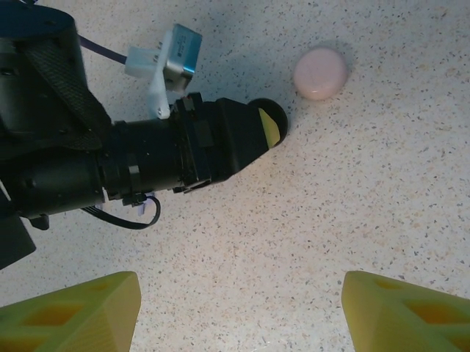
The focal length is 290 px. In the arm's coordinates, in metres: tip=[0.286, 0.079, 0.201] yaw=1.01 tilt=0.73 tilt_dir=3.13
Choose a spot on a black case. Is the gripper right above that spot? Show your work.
Black case: at (281, 116)
Where the gripper would land: (329, 243)
Error right in the picture: about -0.034 m
Error up in the picture: about 0.120 m
Picture right, in the arm's axes = (cos(yaw), sin(yaw)) = (cos(1.01), sin(1.01)) = (0.532, 0.847)
Picture up, in the arm's axes = (-sin(yaw), cos(yaw)) = (-0.847, 0.532)
Move = error right * picture right + error up * picture up = -0.034 * (0.532, 0.847) + 0.120 * (-0.847, 0.532) = (-0.120, 0.035) m
New position = tip + move = (0.286, 0.079) + (-0.120, 0.035) = (0.166, 0.114) m
Distance to move = sqrt((-0.120)^2 + 0.035^2) = 0.125 m
Lined up (within 0.02 m)? 0.125 >= 0.02, so no
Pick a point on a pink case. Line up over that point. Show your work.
Pink case: at (321, 72)
Where the gripper would land: (329, 243)
Error right in the picture: about 0.006 m (measured parallel to the ground, though from here the point appears left of the landing spot)
Error up in the picture: about 0.155 m
Picture right, in the arm's axes = (cos(yaw), sin(yaw)) = (cos(1.01), sin(1.01)) = (0.532, 0.847)
Picture up, in the arm's axes = (-sin(yaw), cos(yaw)) = (-0.847, 0.532)
Move = error right * picture right + error up * picture up = 0.006 * (0.532, 0.847) + 0.155 * (-0.847, 0.532) = (-0.128, 0.088) m
New position = tip + move = (0.286, 0.079) + (-0.128, 0.088) = (0.158, 0.167) m
Distance to move = sqrt((-0.128)^2 + 0.088^2) = 0.155 m
Already lined up (within 0.02 m)? 0.155 >= 0.02, so no
